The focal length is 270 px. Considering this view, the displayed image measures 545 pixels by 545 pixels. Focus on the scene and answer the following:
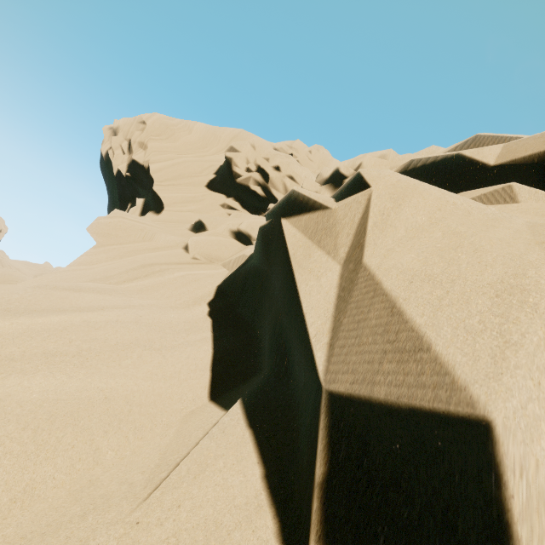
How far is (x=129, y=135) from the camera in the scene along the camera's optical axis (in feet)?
66.9

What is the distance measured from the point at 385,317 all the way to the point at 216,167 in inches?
632

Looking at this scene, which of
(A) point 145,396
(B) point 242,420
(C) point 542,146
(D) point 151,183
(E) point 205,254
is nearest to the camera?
(B) point 242,420

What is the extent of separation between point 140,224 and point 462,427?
8171mm

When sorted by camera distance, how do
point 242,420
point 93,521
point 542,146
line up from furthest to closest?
point 542,146 > point 242,420 > point 93,521

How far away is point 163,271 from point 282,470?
3.88 m

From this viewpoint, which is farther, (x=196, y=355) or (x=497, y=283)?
(x=196, y=355)

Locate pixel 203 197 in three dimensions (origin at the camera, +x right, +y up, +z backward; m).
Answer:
(-3.17, 3.49, -12.62)

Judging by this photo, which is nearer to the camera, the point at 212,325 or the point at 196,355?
the point at 196,355

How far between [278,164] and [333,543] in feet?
38.2

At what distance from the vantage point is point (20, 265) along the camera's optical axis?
6844 centimetres

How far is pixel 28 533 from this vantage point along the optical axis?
47.1 inches

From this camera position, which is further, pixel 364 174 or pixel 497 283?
pixel 364 174

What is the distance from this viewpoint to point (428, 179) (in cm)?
450

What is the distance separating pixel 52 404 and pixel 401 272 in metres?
2.26

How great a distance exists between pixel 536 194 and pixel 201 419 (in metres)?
3.90

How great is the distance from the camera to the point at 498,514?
0.64 m

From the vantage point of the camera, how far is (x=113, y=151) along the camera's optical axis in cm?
2012

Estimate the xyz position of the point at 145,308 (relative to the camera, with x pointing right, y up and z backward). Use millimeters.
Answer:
(-1524, -433, -3262)

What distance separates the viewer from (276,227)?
3.03 metres

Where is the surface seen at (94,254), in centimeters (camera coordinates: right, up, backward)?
(-377, 39, -579)

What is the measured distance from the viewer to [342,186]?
9.99 ft

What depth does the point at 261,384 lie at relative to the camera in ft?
6.72
